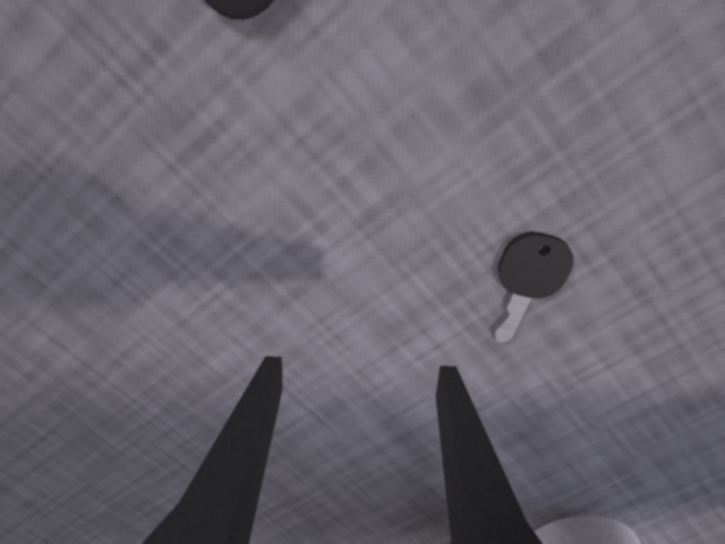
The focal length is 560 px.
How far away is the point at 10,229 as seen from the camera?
197 mm

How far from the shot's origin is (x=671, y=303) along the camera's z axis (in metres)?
0.200

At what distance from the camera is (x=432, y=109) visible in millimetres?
170

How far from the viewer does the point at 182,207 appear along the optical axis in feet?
0.622

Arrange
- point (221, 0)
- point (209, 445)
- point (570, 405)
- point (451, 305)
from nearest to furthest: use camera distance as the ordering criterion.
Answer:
point (221, 0) → point (451, 305) → point (570, 405) → point (209, 445)

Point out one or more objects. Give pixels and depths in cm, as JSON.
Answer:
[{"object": "key", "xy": [530, 274], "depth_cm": 19.2}]

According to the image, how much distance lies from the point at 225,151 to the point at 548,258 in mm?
113

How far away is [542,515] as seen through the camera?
0.259m

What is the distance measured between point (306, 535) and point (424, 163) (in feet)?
0.644

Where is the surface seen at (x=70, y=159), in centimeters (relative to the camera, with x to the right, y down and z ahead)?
(-9.6, -3.7, 18.3)

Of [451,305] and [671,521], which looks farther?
[671,521]

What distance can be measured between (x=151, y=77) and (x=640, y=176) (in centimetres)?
15.5

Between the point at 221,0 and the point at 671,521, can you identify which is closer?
the point at 221,0

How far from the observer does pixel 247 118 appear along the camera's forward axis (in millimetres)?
173

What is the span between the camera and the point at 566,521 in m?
0.258

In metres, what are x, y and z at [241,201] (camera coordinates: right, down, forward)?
(-0.041, -0.024, 0.187)

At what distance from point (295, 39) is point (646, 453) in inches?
8.47

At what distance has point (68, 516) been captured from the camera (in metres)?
0.275
